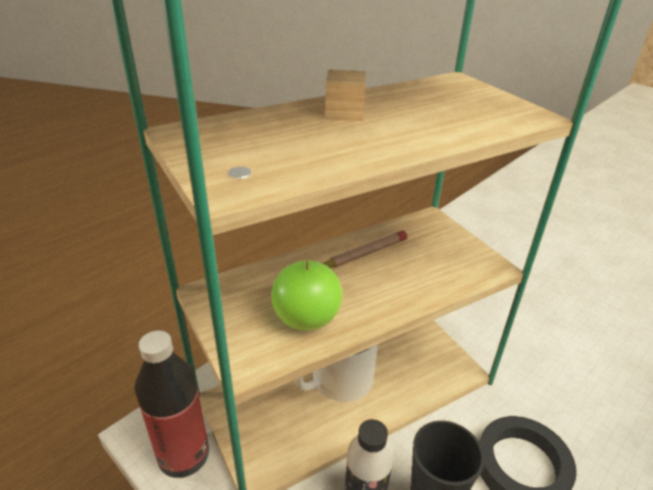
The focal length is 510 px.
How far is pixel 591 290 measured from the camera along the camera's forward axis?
877 millimetres

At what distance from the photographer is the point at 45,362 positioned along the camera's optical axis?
168.7 cm

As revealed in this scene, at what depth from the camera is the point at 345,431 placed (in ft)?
2.072

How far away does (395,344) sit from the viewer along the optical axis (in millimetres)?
749

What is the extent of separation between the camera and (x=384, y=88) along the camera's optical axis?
1.797ft

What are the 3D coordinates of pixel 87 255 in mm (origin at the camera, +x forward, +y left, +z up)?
(2152, 1011, -45)

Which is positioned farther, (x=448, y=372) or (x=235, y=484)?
(x=448, y=372)

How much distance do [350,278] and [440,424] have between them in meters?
0.181

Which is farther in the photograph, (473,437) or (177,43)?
(473,437)

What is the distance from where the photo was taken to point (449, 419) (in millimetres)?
664

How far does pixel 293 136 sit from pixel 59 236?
2.152m

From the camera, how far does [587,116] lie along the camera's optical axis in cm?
151.1

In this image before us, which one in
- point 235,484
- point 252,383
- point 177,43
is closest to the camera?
point 177,43

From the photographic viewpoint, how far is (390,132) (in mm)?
456

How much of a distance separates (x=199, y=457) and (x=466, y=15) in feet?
1.912

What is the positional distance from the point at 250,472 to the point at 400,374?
9.41 inches

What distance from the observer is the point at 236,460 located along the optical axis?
1.626 ft

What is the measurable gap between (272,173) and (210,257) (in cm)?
8.5

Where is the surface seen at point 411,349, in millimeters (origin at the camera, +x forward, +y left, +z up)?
(742, -124, -152)

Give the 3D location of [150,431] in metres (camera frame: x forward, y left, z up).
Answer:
(0.546, 0.189, -0.200)

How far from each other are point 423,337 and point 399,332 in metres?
0.251

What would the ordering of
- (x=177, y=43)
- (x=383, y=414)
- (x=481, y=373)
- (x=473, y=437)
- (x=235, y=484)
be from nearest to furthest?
(x=177, y=43) < (x=473, y=437) < (x=235, y=484) < (x=383, y=414) < (x=481, y=373)
